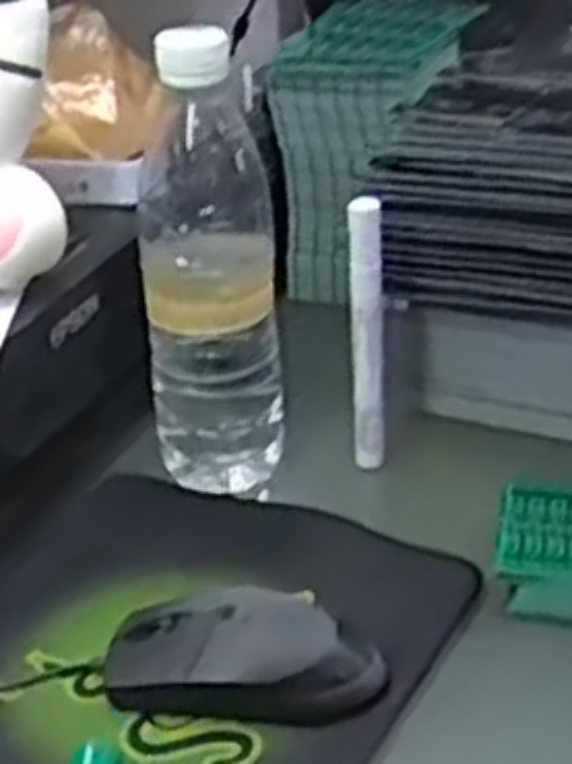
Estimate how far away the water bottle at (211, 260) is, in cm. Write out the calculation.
Endpoints: (193, 25), (220, 494)
True size ≈ 22.9 cm
Apparent size = √((220 − 193)² + (494 − 25)²) = 470 px
Focal length ≈ 1360 px
Depth = focal length × true size ÷ apparent size = 1360 × 22.9 ÷ 470 = 66.3 cm
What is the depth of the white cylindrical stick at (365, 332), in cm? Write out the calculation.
Endpoints: (365, 195), (370, 470)
True size ≈ 13.7 cm
Apparent size = √((370 − 365)² + (470 − 195)²) = 275 px
Depth = focal length × true size ÷ apparent size = 1360 × 13.7 ÷ 275 = 67.8 cm
